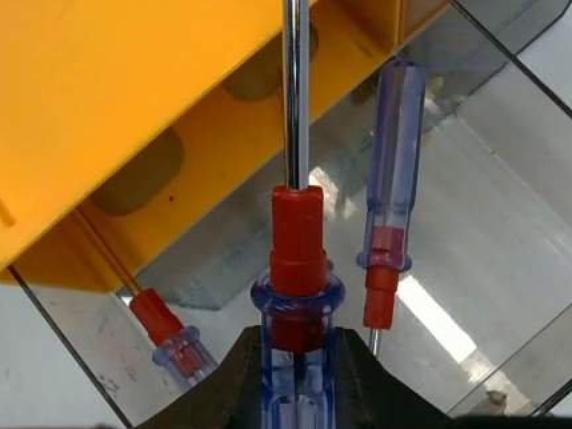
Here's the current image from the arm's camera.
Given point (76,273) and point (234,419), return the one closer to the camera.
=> point (234,419)
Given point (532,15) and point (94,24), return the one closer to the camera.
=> point (94,24)
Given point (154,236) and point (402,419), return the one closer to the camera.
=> point (402,419)
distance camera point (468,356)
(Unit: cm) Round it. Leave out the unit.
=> 34
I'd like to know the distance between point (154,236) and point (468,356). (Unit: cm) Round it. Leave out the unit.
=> 23
